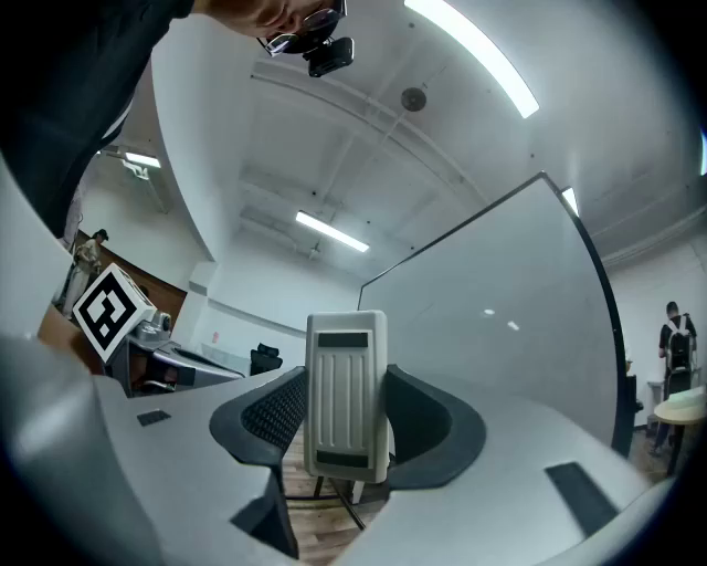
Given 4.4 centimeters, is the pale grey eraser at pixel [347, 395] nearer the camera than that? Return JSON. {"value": false}
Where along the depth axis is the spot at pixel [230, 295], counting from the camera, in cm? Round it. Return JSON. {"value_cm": 292}
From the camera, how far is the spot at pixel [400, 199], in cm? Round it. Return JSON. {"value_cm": 257}
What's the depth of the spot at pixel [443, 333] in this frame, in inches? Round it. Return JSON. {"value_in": 22}
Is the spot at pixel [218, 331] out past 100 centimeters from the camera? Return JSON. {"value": true}
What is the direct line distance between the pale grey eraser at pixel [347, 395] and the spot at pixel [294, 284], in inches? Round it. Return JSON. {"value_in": 148}
